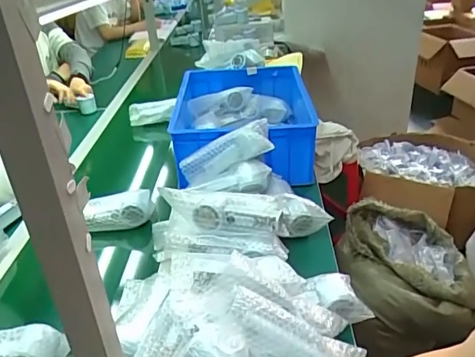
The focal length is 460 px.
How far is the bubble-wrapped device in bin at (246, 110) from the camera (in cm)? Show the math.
Edge pixels: (189, 113), (284, 101)
Physical size ≈ 28.2 cm
Apparent size = √((284 - 189)² + (113 - 101)²) = 96 px
Distance = focal length · physical size / apparent size = 460 · 28.2 / 96 = 135.1 cm
